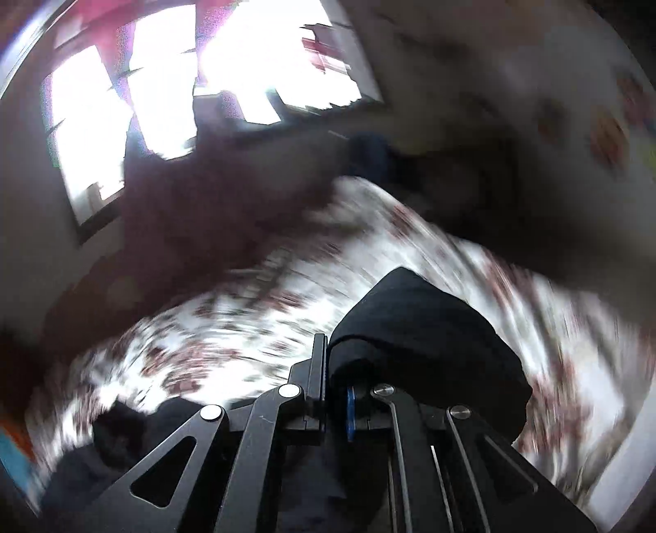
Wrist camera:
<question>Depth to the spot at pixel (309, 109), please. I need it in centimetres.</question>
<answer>104.6 centimetres.</answer>
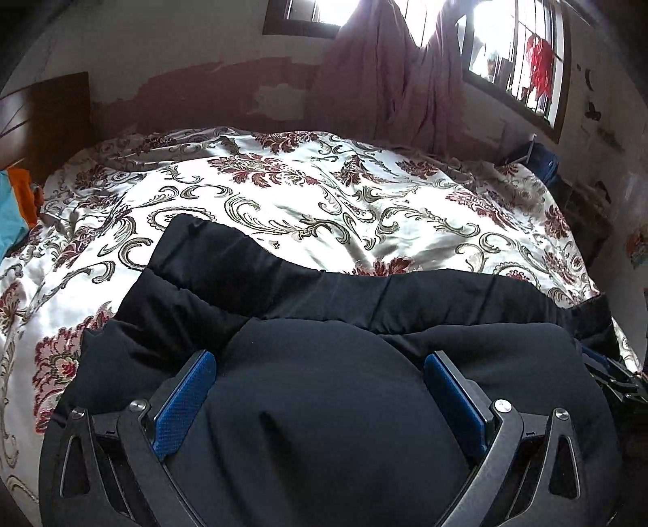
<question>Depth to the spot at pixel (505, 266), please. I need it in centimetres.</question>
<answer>27.7 centimetres.</answer>
